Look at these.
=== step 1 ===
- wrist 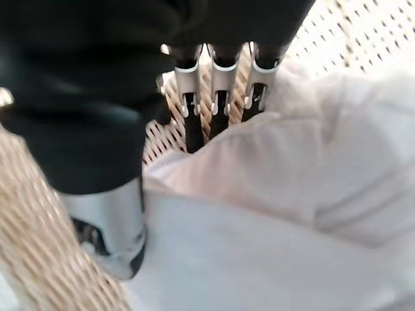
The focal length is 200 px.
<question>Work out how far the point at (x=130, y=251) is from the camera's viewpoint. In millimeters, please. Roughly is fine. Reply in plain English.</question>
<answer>Relative to the camera, the point at (x=130, y=251) sits at a depth of 97 mm.</answer>
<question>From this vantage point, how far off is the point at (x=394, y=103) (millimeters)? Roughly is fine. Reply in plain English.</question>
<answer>The point at (x=394, y=103) sits 141 mm from the camera.</answer>
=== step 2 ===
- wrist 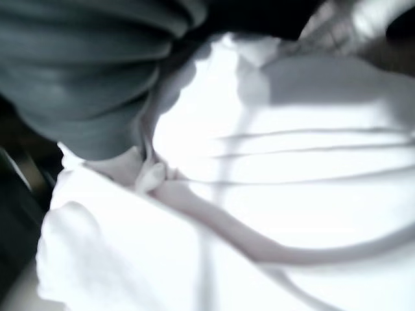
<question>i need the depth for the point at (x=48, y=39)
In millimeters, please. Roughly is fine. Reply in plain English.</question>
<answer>In this image, the depth of the point at (x=48, y=39) is roughly 86 mm.</answer>
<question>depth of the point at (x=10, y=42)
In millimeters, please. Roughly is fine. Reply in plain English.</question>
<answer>Relative to the camera, the point at (x=10, y=42) sits at a depth of 87 mm.</answer>
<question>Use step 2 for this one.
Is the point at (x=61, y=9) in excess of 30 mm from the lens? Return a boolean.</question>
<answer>true</answer>
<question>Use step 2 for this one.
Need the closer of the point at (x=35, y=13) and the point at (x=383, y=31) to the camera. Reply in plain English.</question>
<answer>Between the point at (x=35, y=13) and the point at (x=383, y=31), the lens is nearest to the point at (x=35, y=13).</answer>
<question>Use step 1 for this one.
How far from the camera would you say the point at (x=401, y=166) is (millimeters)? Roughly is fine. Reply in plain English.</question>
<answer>As far as I can tell, the point at (x=401, y=166) is 136 mm from the camera.</answer>
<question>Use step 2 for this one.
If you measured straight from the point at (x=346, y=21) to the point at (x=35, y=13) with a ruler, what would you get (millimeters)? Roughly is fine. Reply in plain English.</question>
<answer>The real-world distance between the point at (x=346, y=21) and the point at (x=35, y=13) is approximately 471 mm.</answer>
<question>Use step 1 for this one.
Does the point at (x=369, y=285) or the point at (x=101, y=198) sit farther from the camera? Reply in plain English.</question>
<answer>For the point at (x=369, y=285) versus the point at (x=101, y=198), the deeper object is the point at (x=369, y=285).</answer>
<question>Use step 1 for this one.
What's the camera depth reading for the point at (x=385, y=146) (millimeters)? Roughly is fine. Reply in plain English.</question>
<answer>The estimated depth of the point at (x=385, y=146) from the camera is 139 mm.</answer>
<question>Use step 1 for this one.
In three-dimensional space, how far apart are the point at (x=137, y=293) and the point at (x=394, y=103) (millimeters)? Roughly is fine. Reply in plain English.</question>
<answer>The distance from the point at (x=137, y=293) to the point at (x=394, y=103) is 216 mm.</answer>
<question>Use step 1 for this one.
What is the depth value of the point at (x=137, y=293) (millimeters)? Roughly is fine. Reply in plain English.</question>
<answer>In camera coordinates, the point at (x=137, y=293) has a depth of 132 mm.</answer>
